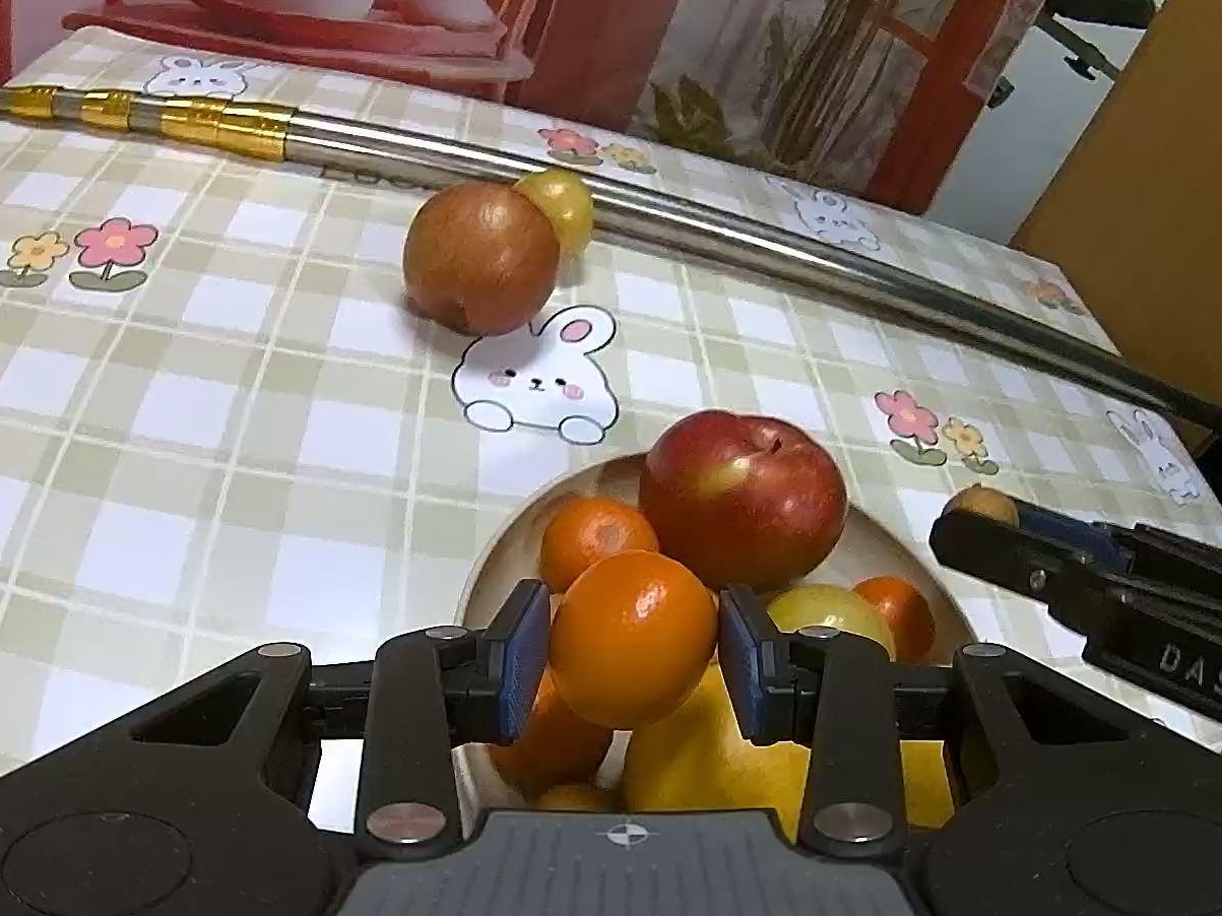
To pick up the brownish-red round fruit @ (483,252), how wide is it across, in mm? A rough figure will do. 64 mm
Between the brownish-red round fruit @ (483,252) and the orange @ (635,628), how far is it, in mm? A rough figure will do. 196 mm
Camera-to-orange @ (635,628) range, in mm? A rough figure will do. 130 mm
